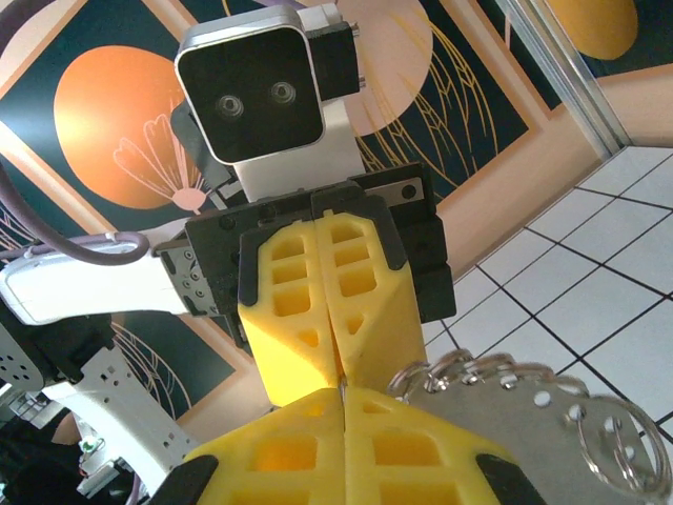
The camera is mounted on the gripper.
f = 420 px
The camera sees the surface at [271, 22] at a depth of 0.132 m.
Relative to the camera, the surface at [167, 432] sits at a depth of 0.481 m.
The real-world distance between the surface at [167, 432] and the surface at [362, 459] is approximately 0.496 m.
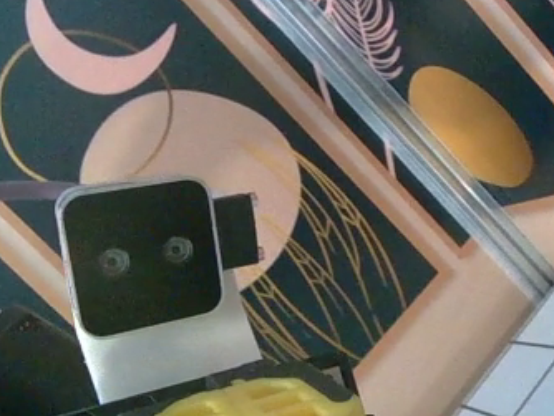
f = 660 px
The camera sees the surface at [43, 87] at a depth of 0.756 m.
Relative to the camera, the surface at [269, 48] sits at a depth of 0.816 m.
The real-world distance between the surface at [297, 169] and the surface at [427, 53] is approximately 0.211 m.
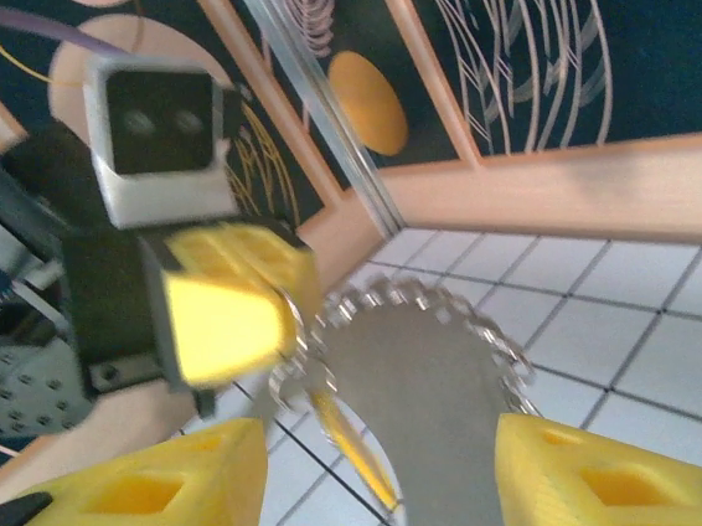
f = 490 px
The camera sees the surface at [207, 139] at a depth of 0.200 m.
Relative to the camera, the surface at [684, 243] sits at a depth of 0.506 m.
The real-world distance between the surface at [73, 51] and the surface at [207, 139] is approximately 0.613 m.
